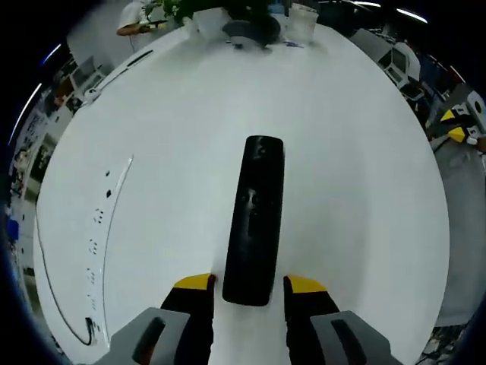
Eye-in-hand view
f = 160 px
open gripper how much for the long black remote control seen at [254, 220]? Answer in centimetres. 4.1
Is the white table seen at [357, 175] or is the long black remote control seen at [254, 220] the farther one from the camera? white table
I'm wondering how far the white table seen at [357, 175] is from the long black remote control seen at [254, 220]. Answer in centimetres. 13.7
